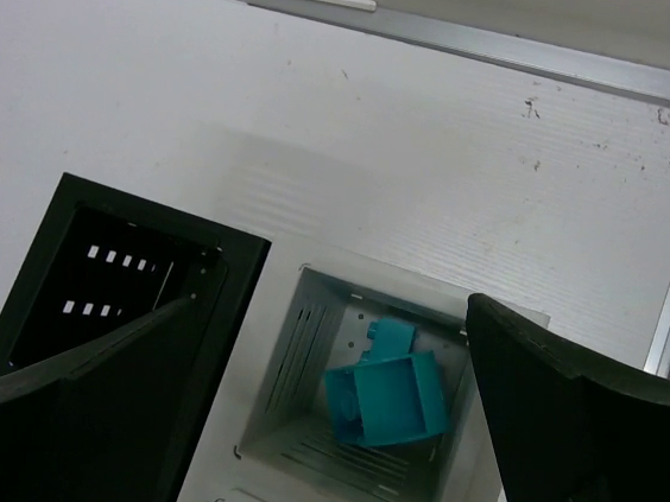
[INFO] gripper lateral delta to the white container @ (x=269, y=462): 2.4 centimeters to the left
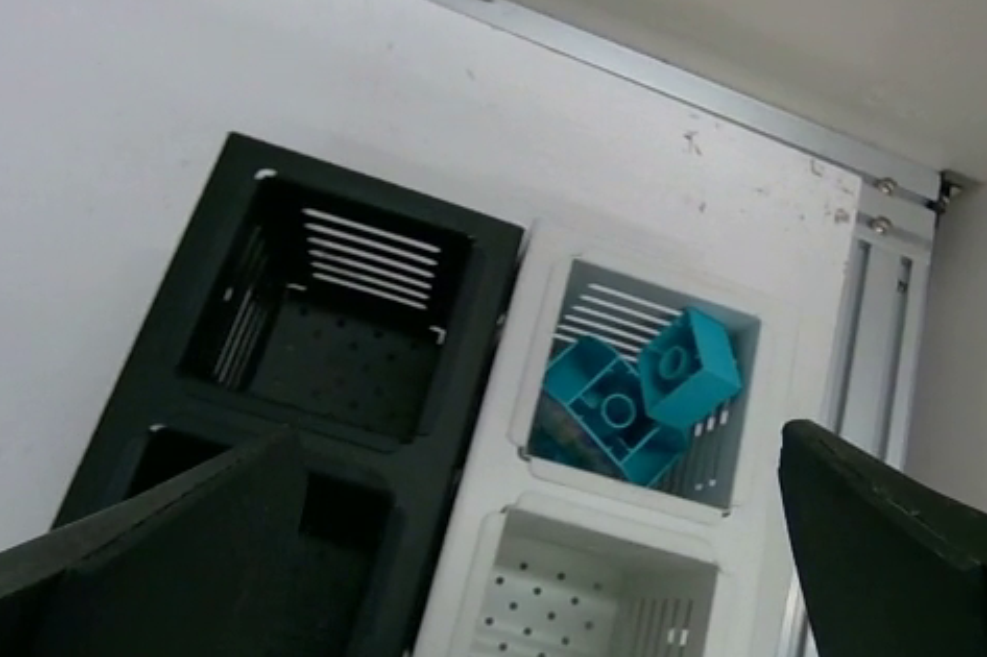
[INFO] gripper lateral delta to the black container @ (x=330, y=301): 10.3 centimeters to the left
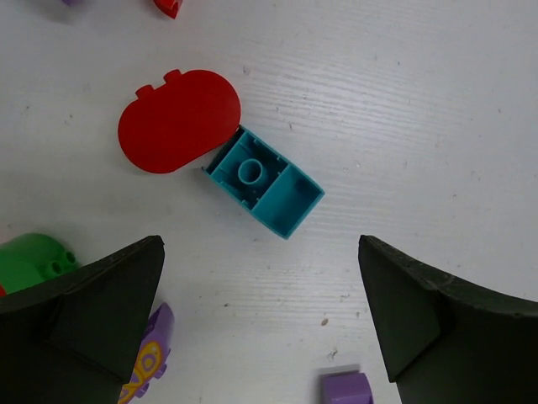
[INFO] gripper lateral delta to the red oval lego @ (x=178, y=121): 4.0 centimeters to the left
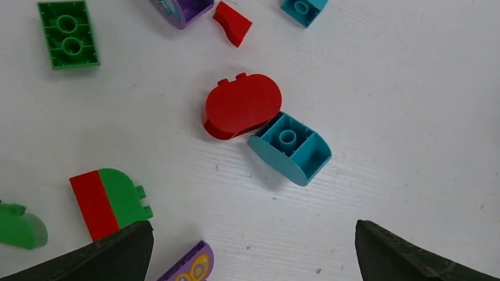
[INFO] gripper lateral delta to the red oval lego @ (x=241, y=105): 1.2 centimeters to the left
